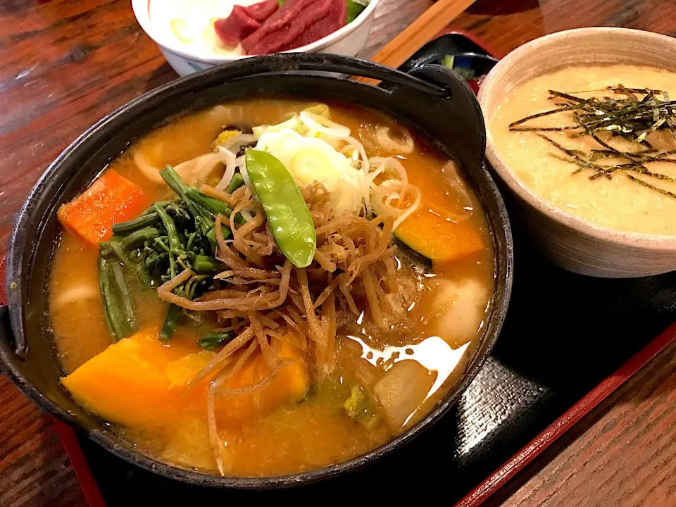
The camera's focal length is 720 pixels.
What is the length of the green garnish @ (163, 253) at its widest or tallest, whichever is longer? No need to be exact.
Answer:
9 centimetres
What's the actual width across the green garnish @ (163, 253)? No need to be exact.
Answer:
5 centimetres
Tell me how wide the napa cabbage piece @ (403, 391) is. No need to be exact.
Answer:
3 centimetres
For my depth test, please say which of the red tuna slice @ (235, 27) and the green garnish @ (163, 253) is the farther object.
Answer:
the red tuna slice
In this image, is the carrot slice @ (103, 207) narrower than 5 centimetres? (Y/N)
Answer:
Y
